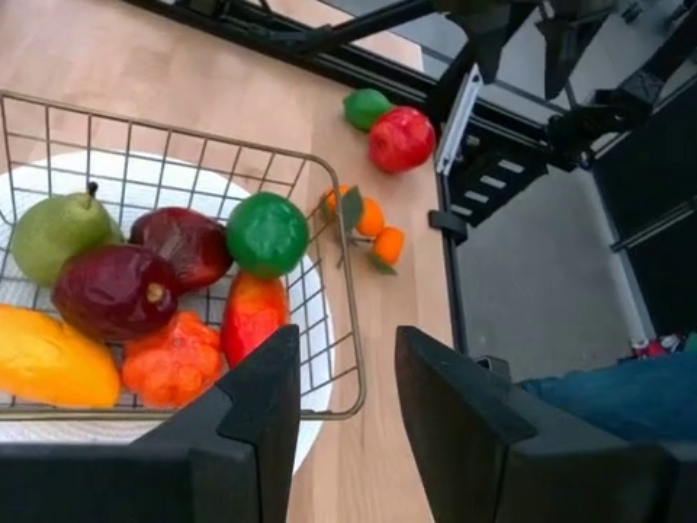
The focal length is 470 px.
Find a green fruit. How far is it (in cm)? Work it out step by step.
Position in the image: (366, 106)
Edges: (347, 122), (379, 92)
Span in pixels = sqrt((379 - 347)^2 + (122 - 92)^2) = 44 px
Physical span ≈ 5.5 cm
Depth = focal length * physical span / span in pixels = 470 * 5.5 / 44 = 58.8 cm
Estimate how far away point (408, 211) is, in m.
0.602
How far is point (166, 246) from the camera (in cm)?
37.1
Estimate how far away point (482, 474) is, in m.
0.064
